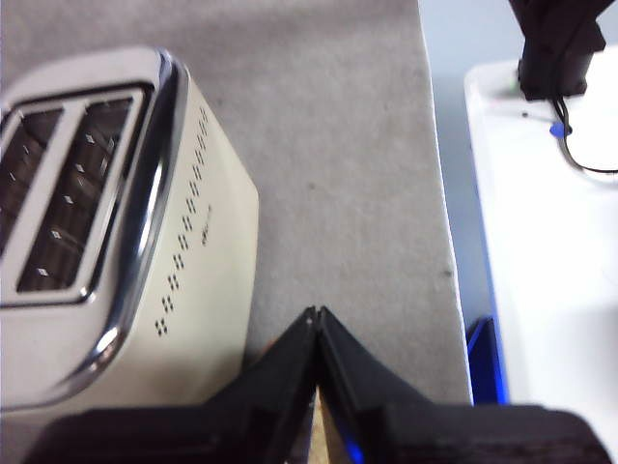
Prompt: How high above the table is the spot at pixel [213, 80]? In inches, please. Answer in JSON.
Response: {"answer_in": 0.0}

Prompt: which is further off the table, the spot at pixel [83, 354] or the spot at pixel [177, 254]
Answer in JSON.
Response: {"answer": "spot at pixel [83, 354]"}

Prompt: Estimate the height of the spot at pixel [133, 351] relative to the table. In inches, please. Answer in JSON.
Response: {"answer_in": 6.4}

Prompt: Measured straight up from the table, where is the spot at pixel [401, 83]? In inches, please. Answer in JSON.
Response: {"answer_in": 0.0}

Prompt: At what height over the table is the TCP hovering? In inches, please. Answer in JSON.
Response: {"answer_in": 9.6}

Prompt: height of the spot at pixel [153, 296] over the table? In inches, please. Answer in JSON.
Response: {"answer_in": 6.4}

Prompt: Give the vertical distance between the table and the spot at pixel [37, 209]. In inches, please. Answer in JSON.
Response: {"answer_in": 7.2}

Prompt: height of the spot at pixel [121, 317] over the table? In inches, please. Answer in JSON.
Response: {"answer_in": 7.0}

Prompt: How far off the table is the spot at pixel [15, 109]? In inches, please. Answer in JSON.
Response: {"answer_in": 7.2}

